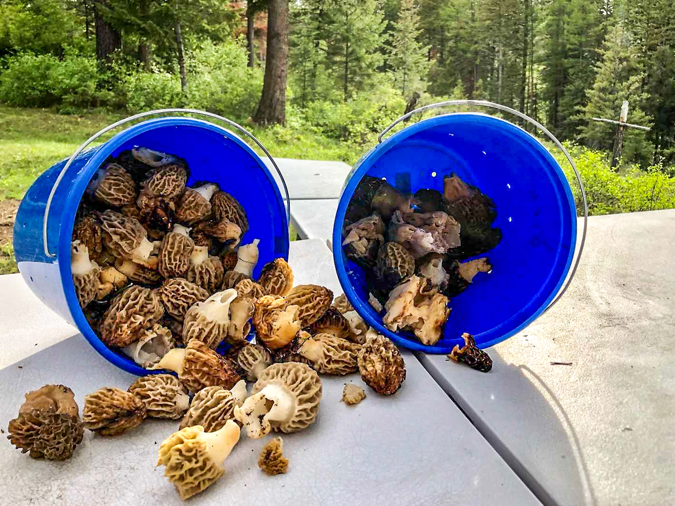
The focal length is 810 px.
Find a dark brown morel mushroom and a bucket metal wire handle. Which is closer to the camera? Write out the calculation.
Dark brown morel mushroom: pixel (48, 424), depth ≈ 84.2 cm
Bucket metal wire handle: pixel (138, 117), depth ≈ 93.6 cm
Comparison: 84.2 < 93.6
Closer: dark brown morel mushroom
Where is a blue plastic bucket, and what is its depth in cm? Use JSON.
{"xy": [159, 136], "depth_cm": 109.8}
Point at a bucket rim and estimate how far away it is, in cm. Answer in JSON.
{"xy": [383, 150], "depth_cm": 96.0}
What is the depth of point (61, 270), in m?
0.877
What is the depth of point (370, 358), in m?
0.951
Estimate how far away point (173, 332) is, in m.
1.021
